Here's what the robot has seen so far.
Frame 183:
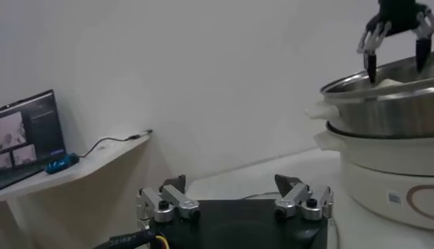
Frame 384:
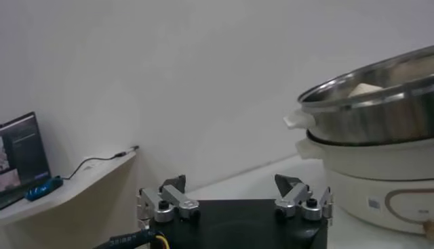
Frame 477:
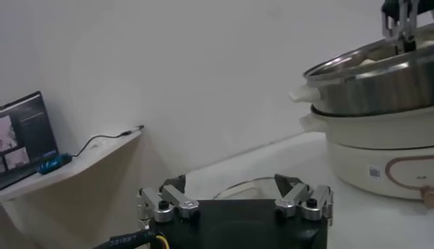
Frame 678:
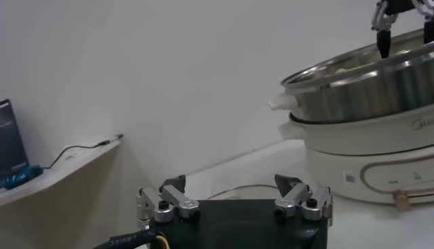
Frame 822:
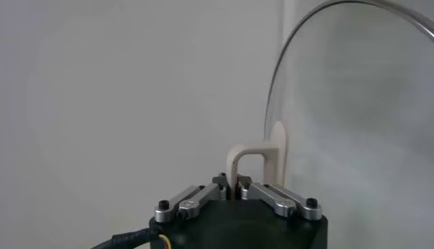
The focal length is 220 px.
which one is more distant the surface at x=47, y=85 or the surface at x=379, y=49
The surface at x=47, y=85.
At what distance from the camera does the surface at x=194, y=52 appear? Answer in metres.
0.521 m.
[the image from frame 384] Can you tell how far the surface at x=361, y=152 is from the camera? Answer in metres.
0.307 m.
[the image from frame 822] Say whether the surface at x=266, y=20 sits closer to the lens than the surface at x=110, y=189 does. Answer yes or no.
Yes.
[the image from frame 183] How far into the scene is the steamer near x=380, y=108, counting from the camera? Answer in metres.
0.297 m.
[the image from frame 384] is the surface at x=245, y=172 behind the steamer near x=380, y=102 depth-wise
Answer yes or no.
Yes.
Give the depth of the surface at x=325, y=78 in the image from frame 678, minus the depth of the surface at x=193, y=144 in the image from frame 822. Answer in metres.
-0.268 m.
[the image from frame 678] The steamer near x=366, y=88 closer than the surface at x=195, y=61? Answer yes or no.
Yes.
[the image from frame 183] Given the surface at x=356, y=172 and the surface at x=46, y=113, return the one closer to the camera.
The surface at x=356, y=172.
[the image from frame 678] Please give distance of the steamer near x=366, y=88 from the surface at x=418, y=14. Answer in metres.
0.626 m.
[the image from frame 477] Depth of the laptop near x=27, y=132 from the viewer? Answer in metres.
0.809 m.
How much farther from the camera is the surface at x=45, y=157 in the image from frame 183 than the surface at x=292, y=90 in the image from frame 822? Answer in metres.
0.345 m.
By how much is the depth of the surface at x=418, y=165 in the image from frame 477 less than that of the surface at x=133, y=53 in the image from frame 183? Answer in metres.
0.467 m.
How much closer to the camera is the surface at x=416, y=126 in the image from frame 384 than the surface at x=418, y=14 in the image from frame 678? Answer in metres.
0.404 m.
